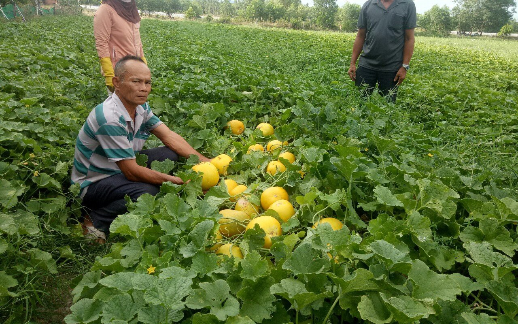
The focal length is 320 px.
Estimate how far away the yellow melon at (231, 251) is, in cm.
184.9
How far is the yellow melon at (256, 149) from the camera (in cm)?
303.2
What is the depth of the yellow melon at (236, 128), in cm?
376.4
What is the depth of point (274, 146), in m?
2.980
